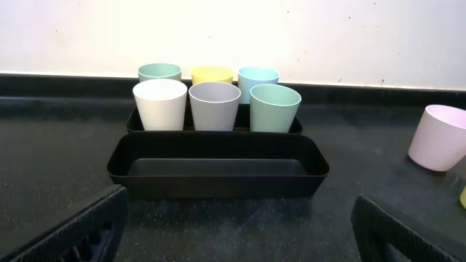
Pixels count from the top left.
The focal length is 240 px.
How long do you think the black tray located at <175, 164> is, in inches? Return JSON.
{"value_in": 10.7}
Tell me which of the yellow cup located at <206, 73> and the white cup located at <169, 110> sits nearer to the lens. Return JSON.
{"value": "white cup"}
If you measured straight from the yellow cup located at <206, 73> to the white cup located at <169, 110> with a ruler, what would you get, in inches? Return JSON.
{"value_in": 6.4}
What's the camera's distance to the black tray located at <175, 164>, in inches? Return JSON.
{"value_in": 13.7}
